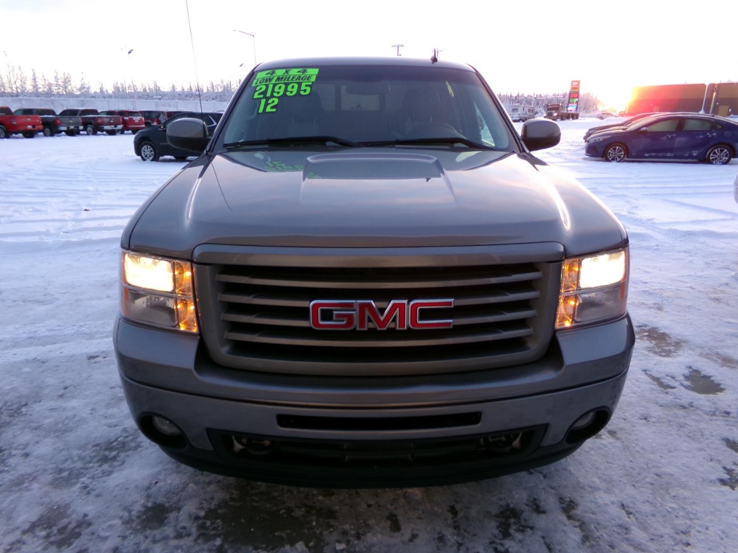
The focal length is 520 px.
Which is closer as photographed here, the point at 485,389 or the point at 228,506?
the point at 485,389

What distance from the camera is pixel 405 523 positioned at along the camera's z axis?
6.68 ft

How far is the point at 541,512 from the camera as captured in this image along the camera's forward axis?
2.08 m

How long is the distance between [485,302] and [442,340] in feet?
0.61

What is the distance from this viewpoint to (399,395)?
1.63 metres

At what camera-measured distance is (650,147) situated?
48.4 ft

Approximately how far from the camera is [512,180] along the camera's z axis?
2173 mm

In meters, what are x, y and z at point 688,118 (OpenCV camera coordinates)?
(8.82, -4.36, 14.36)

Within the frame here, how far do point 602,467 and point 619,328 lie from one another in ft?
2.71

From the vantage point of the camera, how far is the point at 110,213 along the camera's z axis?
7.46 m

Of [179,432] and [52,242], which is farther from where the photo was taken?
[52,242]

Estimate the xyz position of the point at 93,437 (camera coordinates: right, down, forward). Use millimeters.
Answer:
(-1329, 776, 2534)

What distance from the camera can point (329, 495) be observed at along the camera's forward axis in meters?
2.19

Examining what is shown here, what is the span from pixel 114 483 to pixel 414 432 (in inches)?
55.4

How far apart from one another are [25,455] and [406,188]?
2.11 meters

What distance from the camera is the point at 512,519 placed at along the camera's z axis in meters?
2.05

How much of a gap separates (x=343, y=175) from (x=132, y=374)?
1.08m

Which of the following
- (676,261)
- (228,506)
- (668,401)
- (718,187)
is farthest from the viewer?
(718,187)

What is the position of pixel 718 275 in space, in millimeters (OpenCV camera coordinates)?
(3272, -5, 4885)

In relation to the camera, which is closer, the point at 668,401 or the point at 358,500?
the point at 358,500

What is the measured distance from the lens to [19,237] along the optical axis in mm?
6116

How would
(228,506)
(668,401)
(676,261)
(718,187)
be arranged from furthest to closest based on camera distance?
(718,187)
(676,261)
(668,401)
(228,506)

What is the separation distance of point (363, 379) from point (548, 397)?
0.60m
